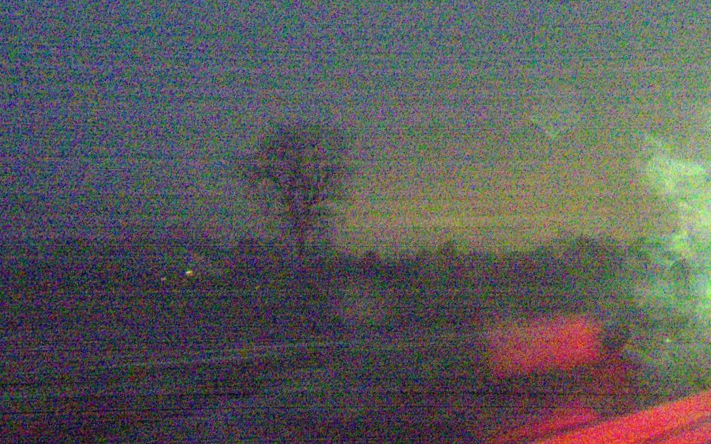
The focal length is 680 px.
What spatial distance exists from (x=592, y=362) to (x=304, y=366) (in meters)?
3.96

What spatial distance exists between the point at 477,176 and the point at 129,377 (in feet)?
22.7

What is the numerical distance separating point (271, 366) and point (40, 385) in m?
2.61

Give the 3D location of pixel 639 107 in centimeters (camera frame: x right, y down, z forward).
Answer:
(108, -42, 249)

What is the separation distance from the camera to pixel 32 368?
9465 mm

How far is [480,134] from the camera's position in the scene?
2.30 metres

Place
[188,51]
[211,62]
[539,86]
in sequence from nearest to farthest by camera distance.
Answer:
1. [188,51]
2. [211,62]
3. [539,86]

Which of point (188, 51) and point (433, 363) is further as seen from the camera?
point (433, 363)

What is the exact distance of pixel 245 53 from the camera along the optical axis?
174cm

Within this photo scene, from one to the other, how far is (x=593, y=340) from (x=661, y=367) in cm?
101

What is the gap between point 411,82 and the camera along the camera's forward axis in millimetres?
2022

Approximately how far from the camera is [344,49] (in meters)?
1.68

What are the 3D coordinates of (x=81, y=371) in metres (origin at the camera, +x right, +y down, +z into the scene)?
(-3.66, 1.96, 9.47)

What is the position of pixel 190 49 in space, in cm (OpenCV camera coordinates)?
(-33, -34, 145)

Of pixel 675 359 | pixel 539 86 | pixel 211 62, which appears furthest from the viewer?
pixel 675 359

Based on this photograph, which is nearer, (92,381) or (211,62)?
(211,62)

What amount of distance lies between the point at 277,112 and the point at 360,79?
0.35 meters

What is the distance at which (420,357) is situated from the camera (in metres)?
9.31

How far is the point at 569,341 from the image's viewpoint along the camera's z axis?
10.4 metres

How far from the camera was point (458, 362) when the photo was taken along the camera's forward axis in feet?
30.2

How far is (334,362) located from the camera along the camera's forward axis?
898 centimetres

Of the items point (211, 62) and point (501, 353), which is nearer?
point (211, 62)

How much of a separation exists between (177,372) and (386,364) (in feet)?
8.58
